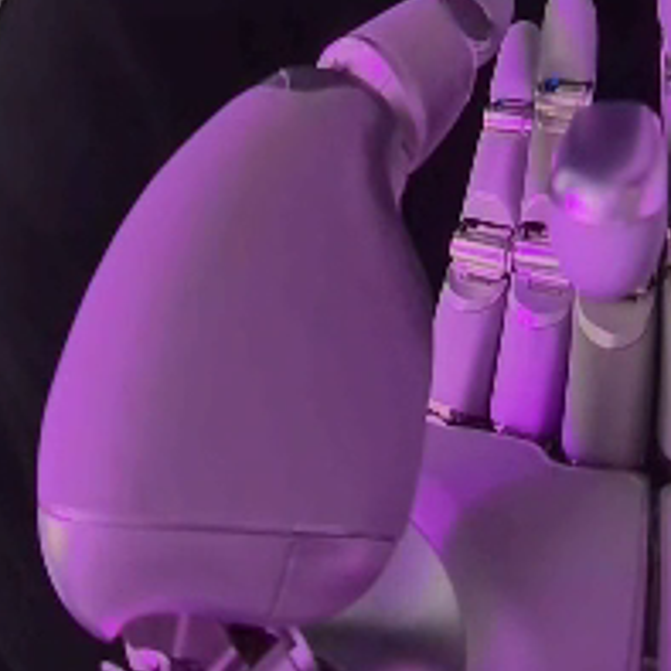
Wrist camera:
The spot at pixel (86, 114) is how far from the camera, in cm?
90.0 centimetres.
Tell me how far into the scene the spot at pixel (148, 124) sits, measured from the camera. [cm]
82.2 centimetres.
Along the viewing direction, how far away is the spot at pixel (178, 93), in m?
0.794 metres.
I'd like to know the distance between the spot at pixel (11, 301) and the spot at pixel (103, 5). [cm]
60.1 centimetres.
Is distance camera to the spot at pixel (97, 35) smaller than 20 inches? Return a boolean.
False
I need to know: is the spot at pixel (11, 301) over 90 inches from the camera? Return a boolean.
False
